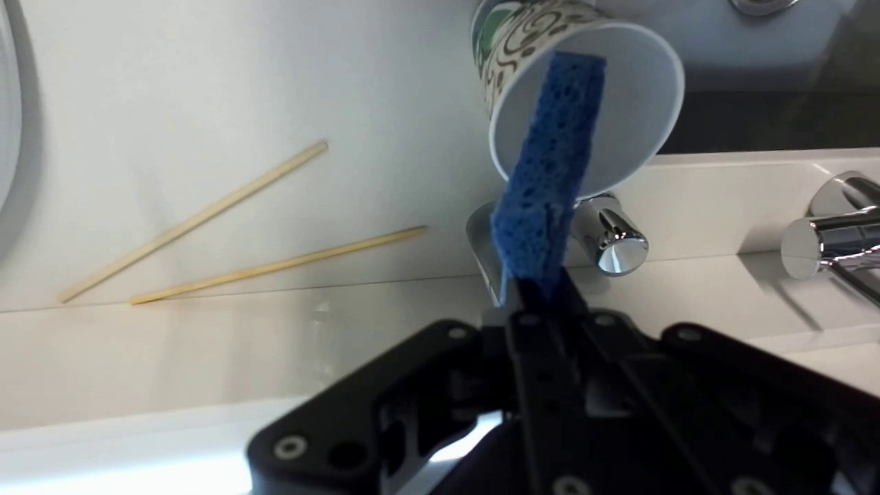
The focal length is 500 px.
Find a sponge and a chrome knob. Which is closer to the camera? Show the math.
Sponge: pixel (533, 214), depth ≈ 15.5 cm
Chrome knob: pixel (606, 232), depth ≈ 36.4 cm
Comparison: 15.5 < 36.4
Closer: sponge
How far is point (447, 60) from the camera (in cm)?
31.1
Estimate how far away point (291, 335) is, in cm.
36.1
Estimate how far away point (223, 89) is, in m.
0.294
